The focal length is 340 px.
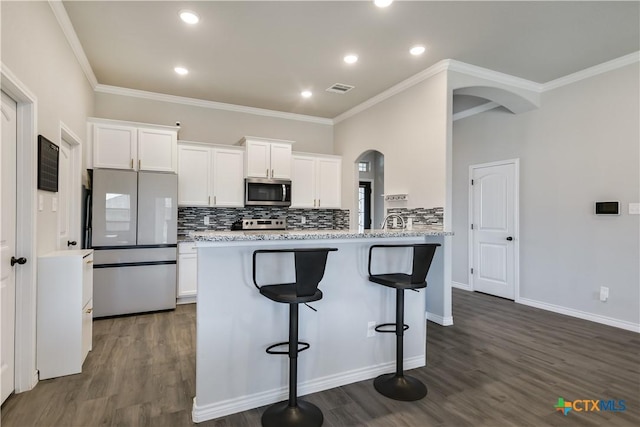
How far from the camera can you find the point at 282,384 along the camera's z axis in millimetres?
2283

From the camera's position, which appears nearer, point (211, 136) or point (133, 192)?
point (133, 192)

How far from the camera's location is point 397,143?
455cm

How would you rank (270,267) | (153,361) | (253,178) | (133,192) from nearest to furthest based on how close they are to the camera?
(270,267), (153,361), (133,192), (253,178)

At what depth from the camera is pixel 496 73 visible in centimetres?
408

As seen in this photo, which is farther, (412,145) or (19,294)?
(412,145)

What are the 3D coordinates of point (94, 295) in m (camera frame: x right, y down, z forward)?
(-2.62, 0.95, 3.92)

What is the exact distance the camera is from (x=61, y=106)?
3.08m

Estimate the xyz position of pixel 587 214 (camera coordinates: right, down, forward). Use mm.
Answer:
(3196, 12, 4035)

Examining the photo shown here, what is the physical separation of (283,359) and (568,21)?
370 centimetres

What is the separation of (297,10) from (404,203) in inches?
101

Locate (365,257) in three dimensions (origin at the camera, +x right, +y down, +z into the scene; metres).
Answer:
(0.35, 0.34, 2.60)

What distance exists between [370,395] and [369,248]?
3.36 feet

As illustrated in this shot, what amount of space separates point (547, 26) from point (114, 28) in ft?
13.1

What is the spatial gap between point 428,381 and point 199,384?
164 cm

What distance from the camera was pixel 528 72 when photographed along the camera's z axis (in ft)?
13.2

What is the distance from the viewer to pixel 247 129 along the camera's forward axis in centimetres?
556

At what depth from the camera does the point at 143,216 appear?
410 cm

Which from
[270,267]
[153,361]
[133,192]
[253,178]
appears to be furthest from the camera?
[253,178]

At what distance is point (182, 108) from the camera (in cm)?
512

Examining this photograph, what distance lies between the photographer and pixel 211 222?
5.19 metres

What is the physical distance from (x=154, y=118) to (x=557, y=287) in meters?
5.97
